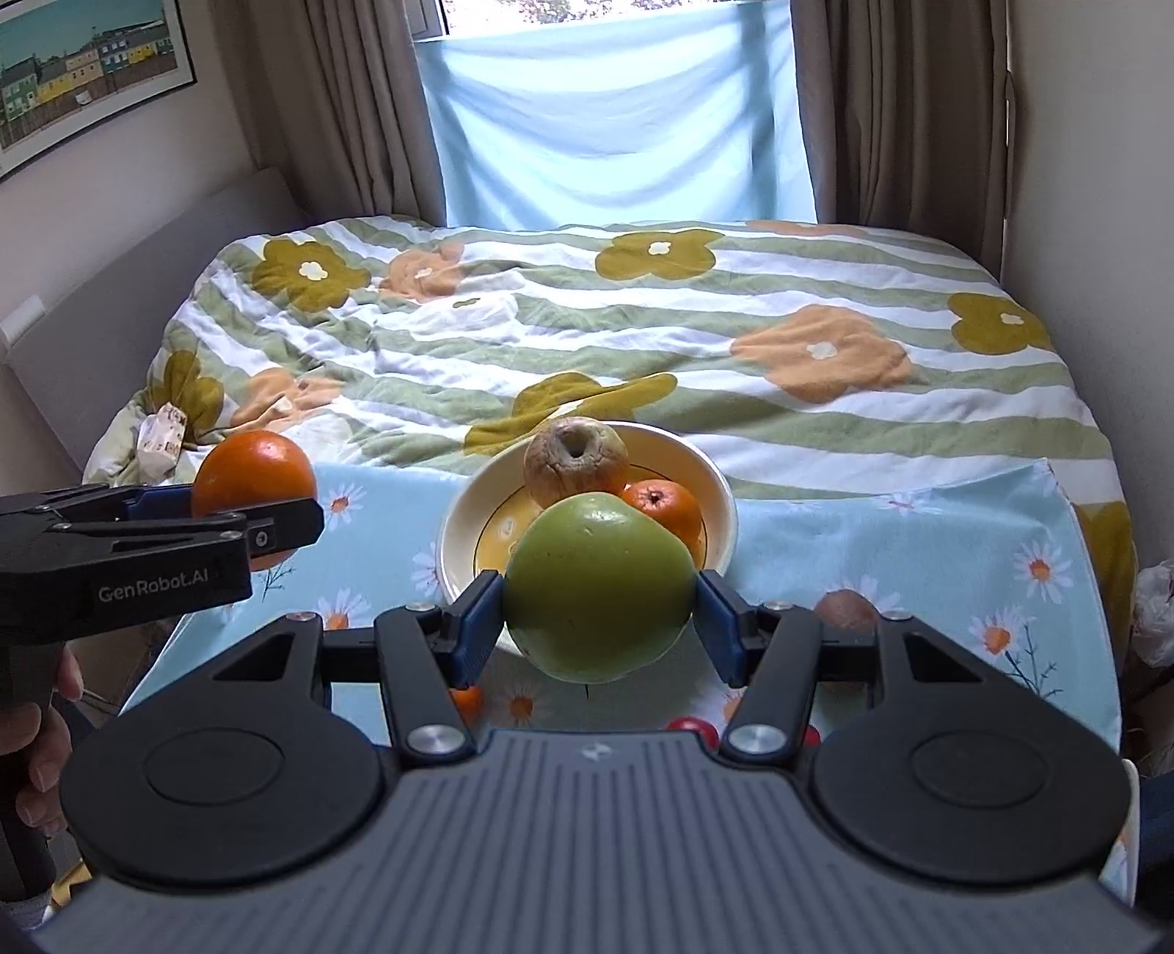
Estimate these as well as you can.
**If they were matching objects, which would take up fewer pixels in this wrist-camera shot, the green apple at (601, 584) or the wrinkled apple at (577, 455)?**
the wrinkled apple

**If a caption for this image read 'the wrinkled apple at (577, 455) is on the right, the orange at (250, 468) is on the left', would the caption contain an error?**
no

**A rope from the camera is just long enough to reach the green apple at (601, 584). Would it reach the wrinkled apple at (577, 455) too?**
no

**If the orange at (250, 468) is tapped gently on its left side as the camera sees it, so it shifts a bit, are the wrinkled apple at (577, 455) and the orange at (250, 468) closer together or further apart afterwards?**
closer together

